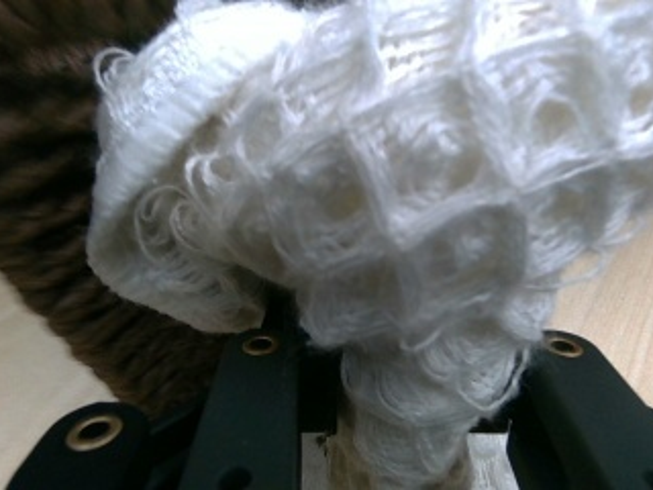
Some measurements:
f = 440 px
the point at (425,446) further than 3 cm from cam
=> Yes
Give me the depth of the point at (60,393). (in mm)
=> 143 mm, roughly.
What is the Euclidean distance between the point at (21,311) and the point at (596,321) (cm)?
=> The distance is about 21.0 cm.
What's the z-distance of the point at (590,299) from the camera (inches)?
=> It's 6.7 in away.
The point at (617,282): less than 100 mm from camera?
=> No
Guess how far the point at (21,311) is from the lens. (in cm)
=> Close to 15.8 cm.
